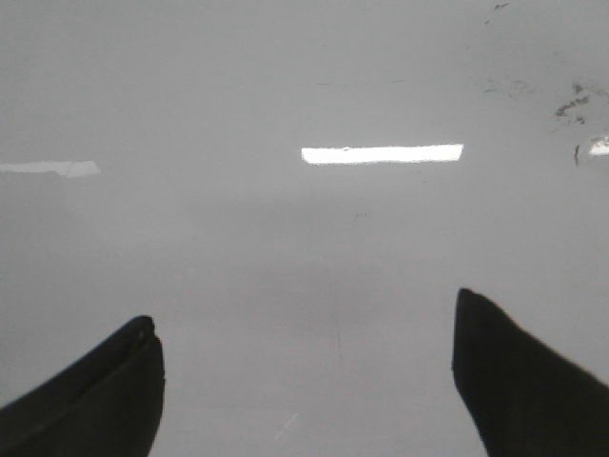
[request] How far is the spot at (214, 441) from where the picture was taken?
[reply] Estimated at 39.0 cm.
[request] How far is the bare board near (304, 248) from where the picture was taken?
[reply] Estimated at 36.3 cm.
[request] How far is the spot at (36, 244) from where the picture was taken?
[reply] Estimated at 38.7 cm.
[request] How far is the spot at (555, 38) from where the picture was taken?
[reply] Estimated at 33.4 cm.
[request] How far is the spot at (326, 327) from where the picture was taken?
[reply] Estimated at 36.9 cm.
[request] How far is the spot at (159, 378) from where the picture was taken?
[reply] Estimated at 11.2 cm.
